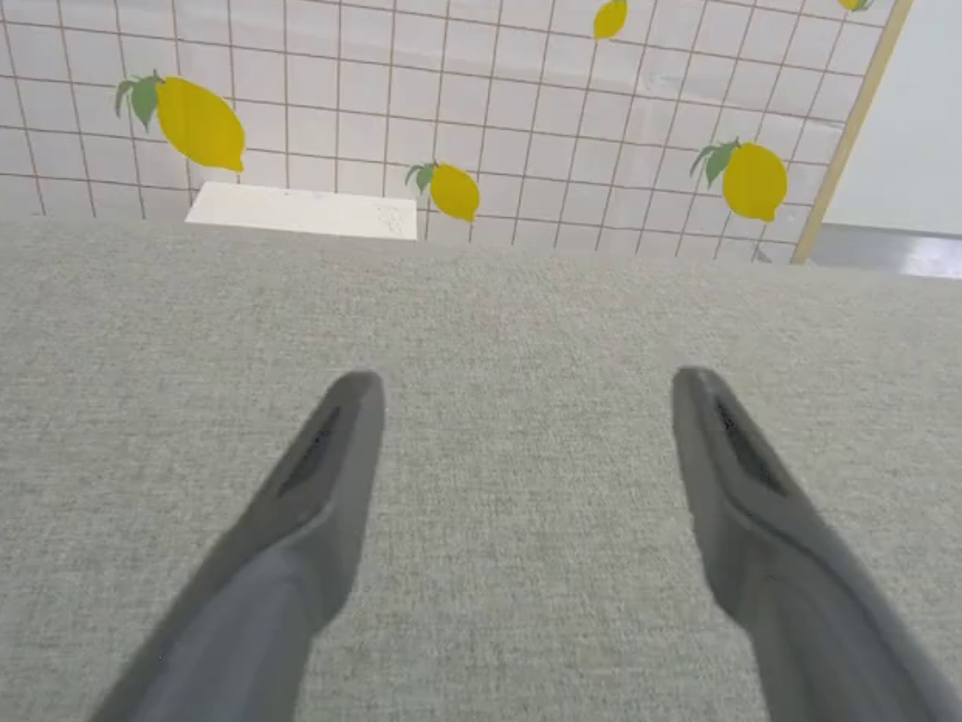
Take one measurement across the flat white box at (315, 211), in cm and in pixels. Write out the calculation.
Physical size ≈ 22.3 cm
Edges: (194, 201), (417, 220)
Apparent size = √((417 − 194)² + (220 − 201)²) = 224 px
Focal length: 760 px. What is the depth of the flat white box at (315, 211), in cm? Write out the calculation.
Distance = focal length × physical size / apparent size = 760 × 22.3 / 224 = 75.7 cm
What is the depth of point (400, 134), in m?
0.788
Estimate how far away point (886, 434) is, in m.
0.236
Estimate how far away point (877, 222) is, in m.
1.143
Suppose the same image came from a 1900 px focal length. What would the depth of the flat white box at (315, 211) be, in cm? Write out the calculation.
Distance = focal length × physical size / apparent size = 1900 × 22.3 / 224 = 189.2 cm
